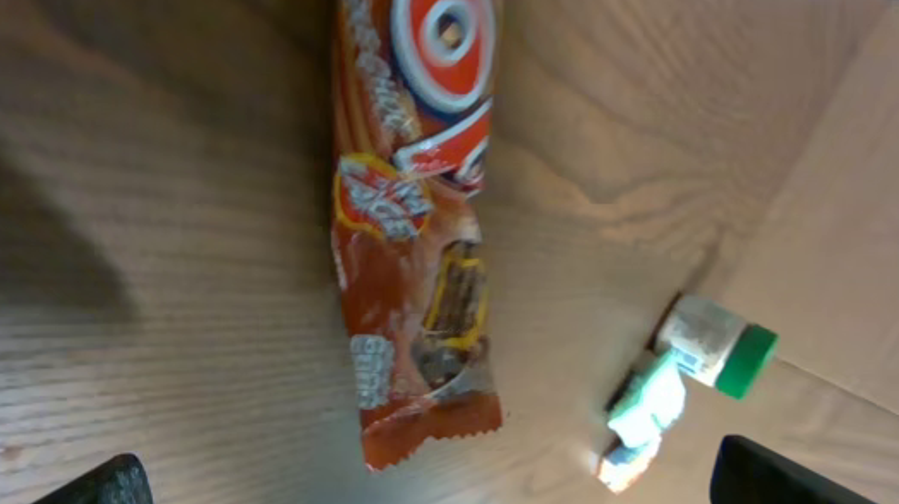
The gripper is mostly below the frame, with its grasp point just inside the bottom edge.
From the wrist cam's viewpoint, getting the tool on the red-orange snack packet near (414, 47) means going up.
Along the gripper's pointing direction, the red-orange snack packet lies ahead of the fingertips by 2 in.
